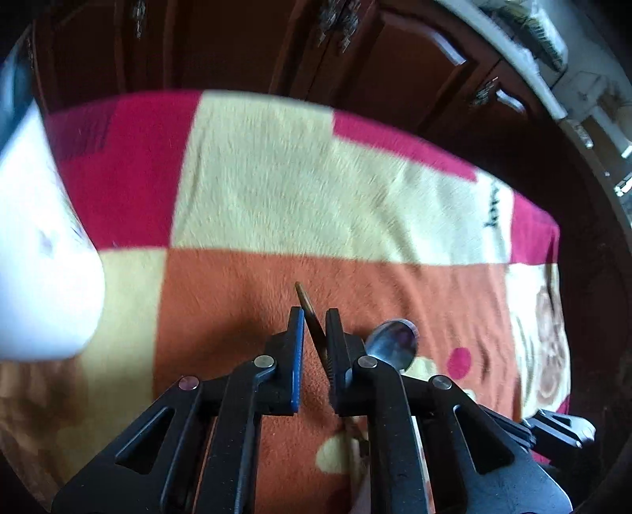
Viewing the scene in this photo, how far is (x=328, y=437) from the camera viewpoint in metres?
0.116

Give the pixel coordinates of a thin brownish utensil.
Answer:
[306, 303]

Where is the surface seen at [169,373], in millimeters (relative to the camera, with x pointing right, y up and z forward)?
(-79, -63, 106)

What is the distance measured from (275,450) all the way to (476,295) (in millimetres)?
215

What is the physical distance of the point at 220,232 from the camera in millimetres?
141

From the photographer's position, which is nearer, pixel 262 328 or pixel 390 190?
pixel 262 328

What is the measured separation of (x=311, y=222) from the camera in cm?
15.8

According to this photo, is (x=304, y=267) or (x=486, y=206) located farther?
(x=486, y=206)

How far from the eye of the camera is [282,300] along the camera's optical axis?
0.143 metres

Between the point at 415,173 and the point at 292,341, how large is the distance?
160 mm

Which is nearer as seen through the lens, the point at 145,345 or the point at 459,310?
the point at 145,345

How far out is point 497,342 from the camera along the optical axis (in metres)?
0.185

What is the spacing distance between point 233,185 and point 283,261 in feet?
0.188

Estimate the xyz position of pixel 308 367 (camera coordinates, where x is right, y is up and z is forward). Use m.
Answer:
(-0.002, -0.063, 0.132)

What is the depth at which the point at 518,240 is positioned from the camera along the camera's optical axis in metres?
0.236

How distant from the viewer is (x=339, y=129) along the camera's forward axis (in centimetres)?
15.4

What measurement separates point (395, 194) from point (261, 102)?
0.118 m

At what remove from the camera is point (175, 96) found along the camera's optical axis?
119 millimetres
